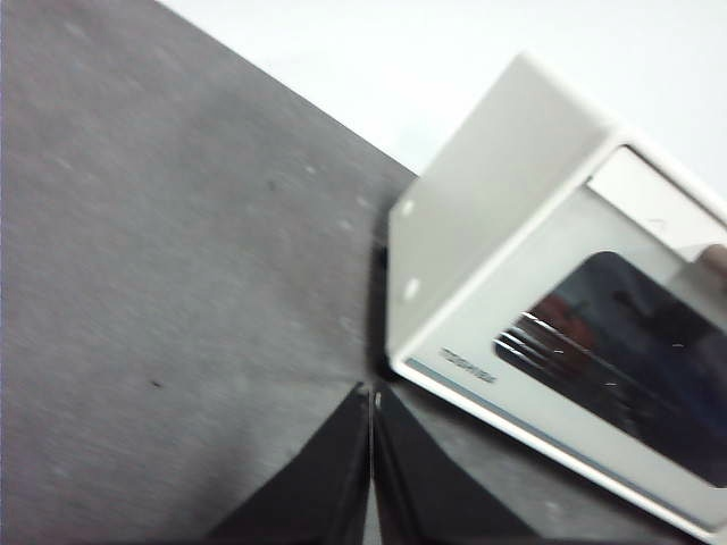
Could you tell me how far apart point [444, 97] and point [337, 161] really are? Use mm. Roughly is fine. Answer in JSON.
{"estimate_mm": 184}
Is point [444, 97] nearer than 1000 mm to the camera or not? Answer in JSON.
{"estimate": true}
Between point [337, 161] and point [28, 301], what's closest to the camera? Answer in JSON.
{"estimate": "point [28, 301]"}
Determine whether point [287, 133] is positioned at a distance of less than 230 mm from the camera. Answer in JSON.
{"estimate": false}
Estimate how far from the lens point [22, 309] is. Use mm. Roughly is fine. Answer in JSON.
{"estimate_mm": 223}
how far is point [535, 495] from point [301, 177] in real life
Use mm. Roughly is fine. Answer in JSON.
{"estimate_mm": 332}
Tell me how far into the scene point [301, 177] sits, measured from the camera. Use mm. Roughly is fine. Answer in JSON.
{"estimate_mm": 492}
